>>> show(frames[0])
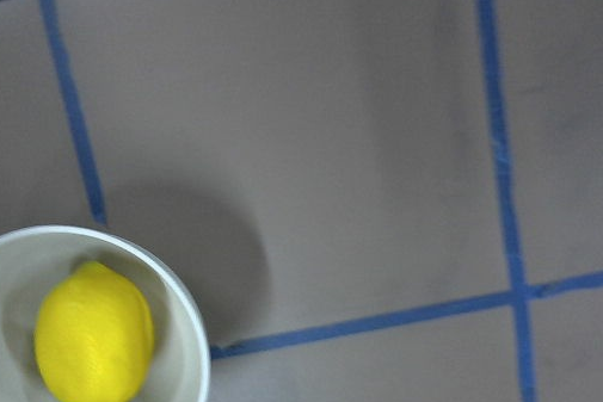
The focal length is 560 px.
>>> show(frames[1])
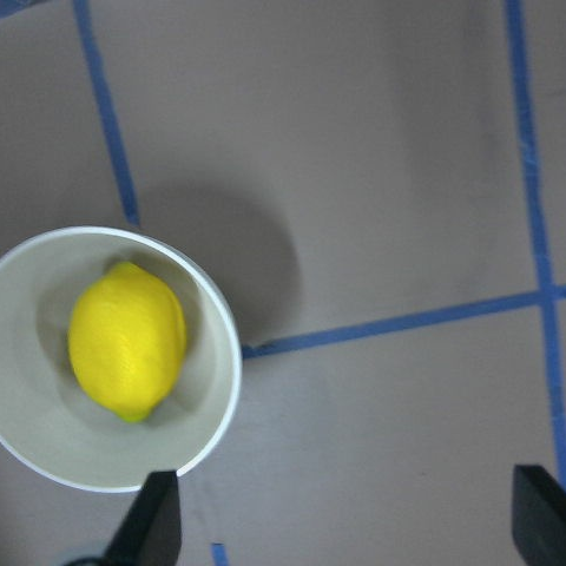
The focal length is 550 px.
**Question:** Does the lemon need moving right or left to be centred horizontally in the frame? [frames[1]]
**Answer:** right

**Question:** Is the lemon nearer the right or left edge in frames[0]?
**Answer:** left

